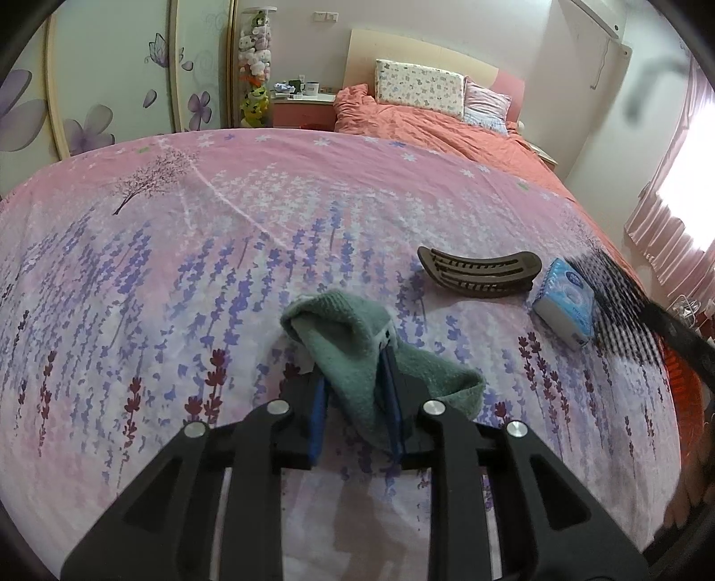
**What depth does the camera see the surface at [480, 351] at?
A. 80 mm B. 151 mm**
B.

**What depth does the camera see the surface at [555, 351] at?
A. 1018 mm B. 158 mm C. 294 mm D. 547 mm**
B.

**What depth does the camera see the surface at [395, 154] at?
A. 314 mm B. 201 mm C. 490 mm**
A.

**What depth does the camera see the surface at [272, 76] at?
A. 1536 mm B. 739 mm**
A.

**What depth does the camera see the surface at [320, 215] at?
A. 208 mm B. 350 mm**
A.

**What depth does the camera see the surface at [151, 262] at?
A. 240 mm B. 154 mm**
B.

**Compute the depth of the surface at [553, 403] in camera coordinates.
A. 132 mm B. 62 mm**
A.

